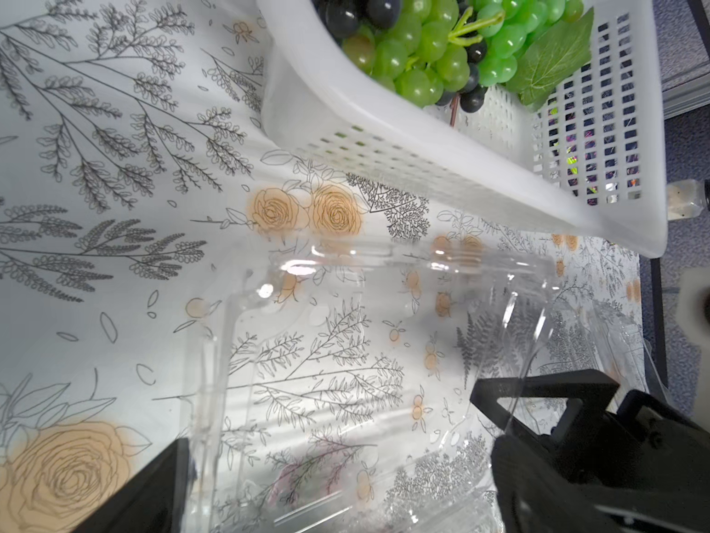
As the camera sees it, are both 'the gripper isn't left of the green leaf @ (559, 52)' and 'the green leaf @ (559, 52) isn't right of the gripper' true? no
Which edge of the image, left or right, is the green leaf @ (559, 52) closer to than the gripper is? right
